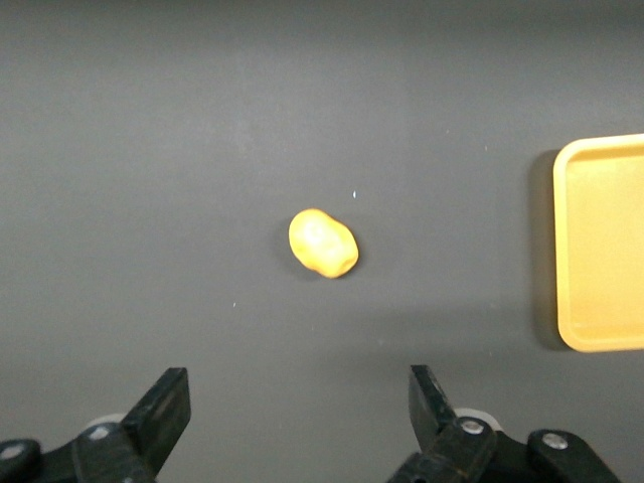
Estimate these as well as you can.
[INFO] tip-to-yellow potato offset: 0.8 cm to the right, then 3.8 cm up, then 30.2 cm forward.
